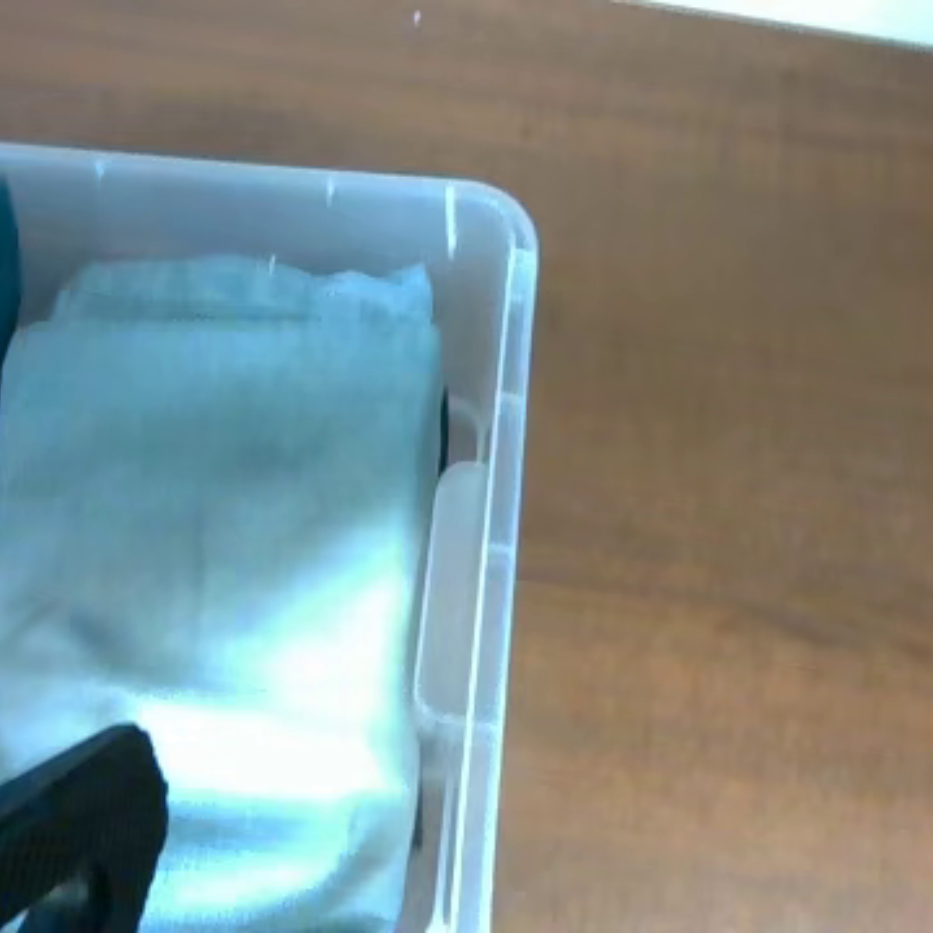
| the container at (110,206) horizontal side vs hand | left |
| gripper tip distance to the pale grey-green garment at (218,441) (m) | 0.216 |
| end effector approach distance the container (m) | 0.244 |
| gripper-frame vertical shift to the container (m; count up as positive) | +0.030 |
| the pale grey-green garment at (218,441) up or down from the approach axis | down |
